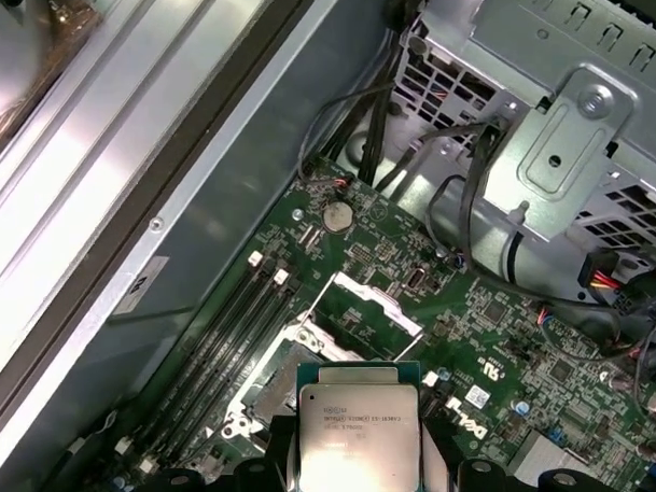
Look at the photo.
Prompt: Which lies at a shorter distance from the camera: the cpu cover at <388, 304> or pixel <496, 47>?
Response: It's pixel <496, 47>.

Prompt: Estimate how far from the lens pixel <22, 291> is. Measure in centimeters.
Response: It's 32.0 centimeters away.

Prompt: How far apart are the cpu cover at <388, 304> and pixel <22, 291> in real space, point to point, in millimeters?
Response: Somewhere around 276 millimeters.

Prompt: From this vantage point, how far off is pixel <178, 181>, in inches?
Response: Looks like 5.7 inches.

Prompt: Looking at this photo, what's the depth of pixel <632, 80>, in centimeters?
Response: About 21.0 centimeters.

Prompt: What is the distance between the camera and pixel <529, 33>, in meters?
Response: It's roughly 0.214 meters from the lens.

